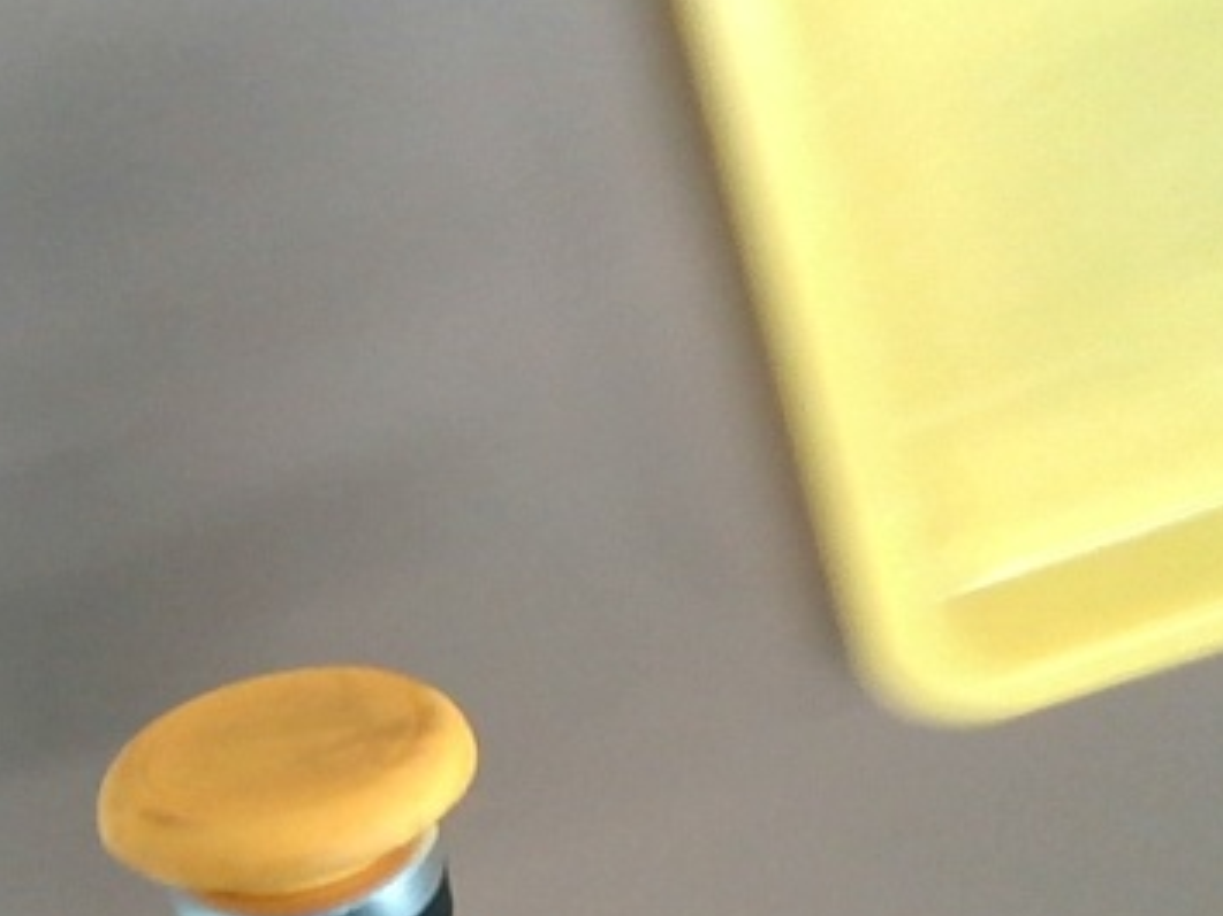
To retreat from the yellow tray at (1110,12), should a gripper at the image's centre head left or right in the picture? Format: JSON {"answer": "left"}
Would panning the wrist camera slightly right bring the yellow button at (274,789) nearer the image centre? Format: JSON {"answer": "no"}
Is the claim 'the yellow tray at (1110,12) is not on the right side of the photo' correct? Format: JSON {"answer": "no"}
